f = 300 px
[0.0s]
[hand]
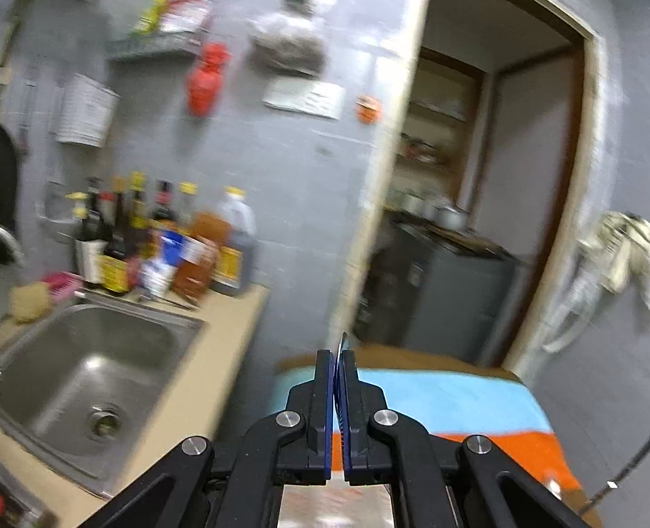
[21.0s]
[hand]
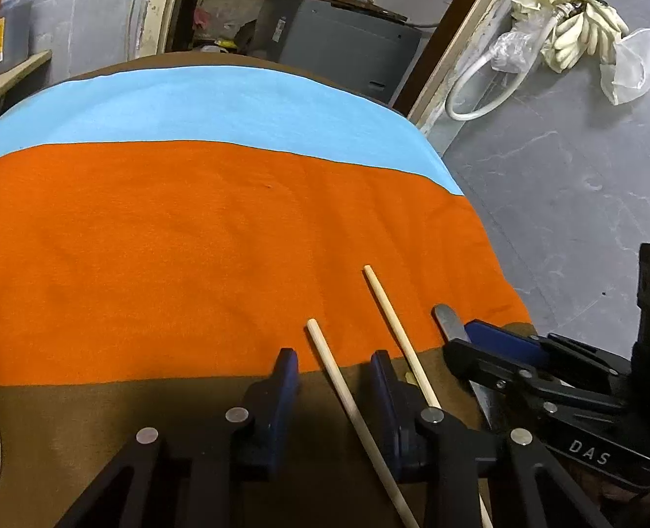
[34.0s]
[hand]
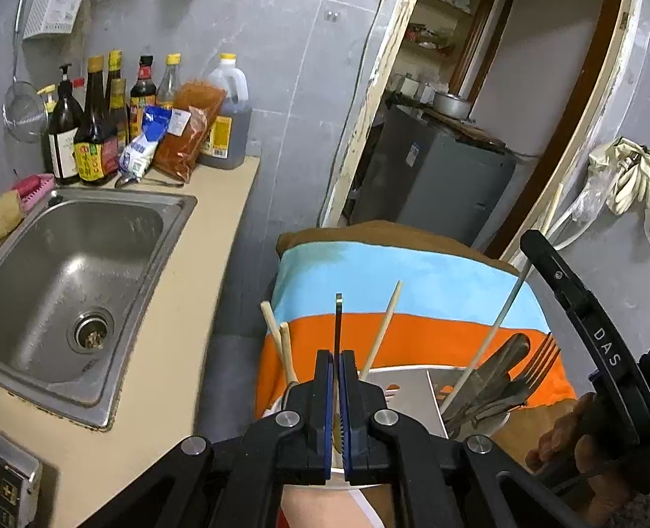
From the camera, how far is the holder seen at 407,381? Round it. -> 22 centimetres
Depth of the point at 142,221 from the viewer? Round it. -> 48 centimetres
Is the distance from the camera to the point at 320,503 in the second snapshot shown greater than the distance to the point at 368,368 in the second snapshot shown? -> no
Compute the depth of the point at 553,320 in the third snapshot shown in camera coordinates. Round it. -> 86 centimetres
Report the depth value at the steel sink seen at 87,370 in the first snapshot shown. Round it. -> 50 centimetres
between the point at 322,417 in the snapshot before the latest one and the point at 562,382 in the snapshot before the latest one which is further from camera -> the point at 562,382 in the snapshot before the latest one
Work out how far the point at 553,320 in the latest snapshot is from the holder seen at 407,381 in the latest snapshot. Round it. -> 101 centimetres
